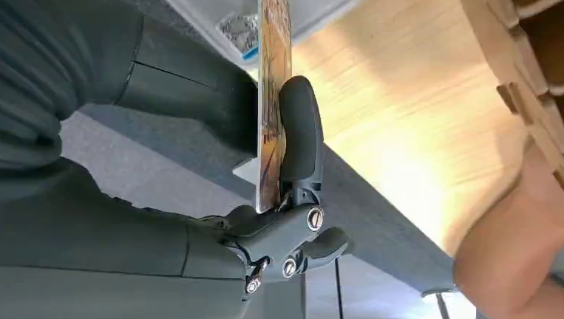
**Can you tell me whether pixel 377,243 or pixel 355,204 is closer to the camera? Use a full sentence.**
In this photo, of pixel 377,243 and pixel 355,204, the one closer to the camera is pixel 355,204.

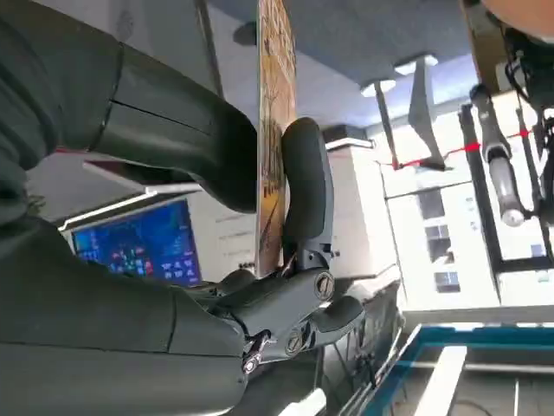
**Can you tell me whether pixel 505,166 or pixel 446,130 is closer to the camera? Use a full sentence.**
In this photo, of pixel 505,166 and pixel 446,130, the one closer to the camera is pixel 505,166.

